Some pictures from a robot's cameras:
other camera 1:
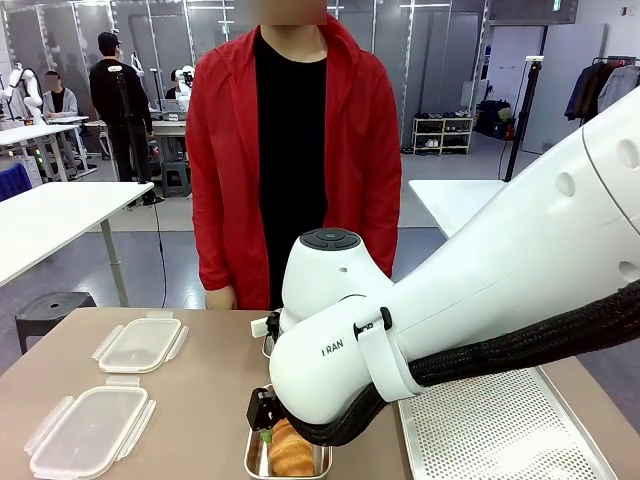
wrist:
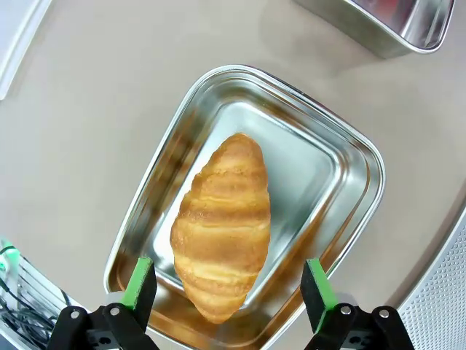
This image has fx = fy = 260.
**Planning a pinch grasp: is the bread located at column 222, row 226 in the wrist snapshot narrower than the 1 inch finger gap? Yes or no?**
No

